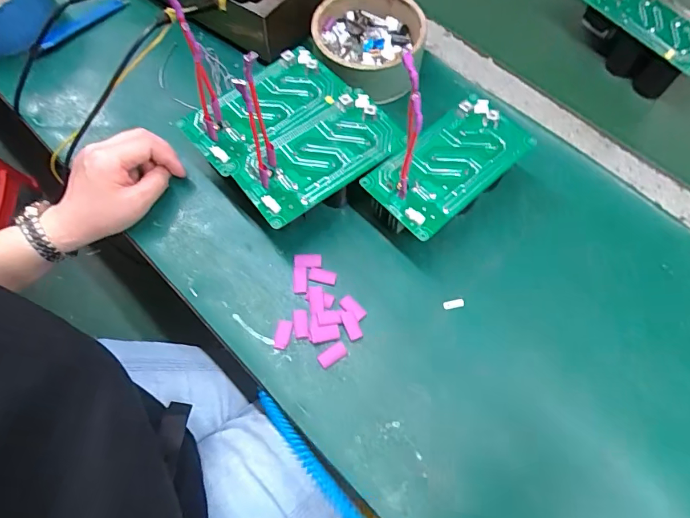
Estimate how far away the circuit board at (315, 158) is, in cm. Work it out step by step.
Endpoints: (251, 202), (383, 111)
Actual size: about 14.6 cm
Size in pixels = sqrt((383 - 251)^2 + (202 - 111)^2) = 160 px
Focal length: about 440 px
Depth = focal length * actual size / size in pixels = 440 * 14.6 / 160 = 40.1 cm
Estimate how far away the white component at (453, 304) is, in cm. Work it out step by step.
Endpoints: (443, 306), (464, 302)
Actual size: about 2.0 cm
Size in pixels = sqrt((464 - 443)^2 + (306 - 302)^2) = 21 px
Depth = focal length * actual size / size in pixels = 440 * 2.0 / 21 = 41.9 cm
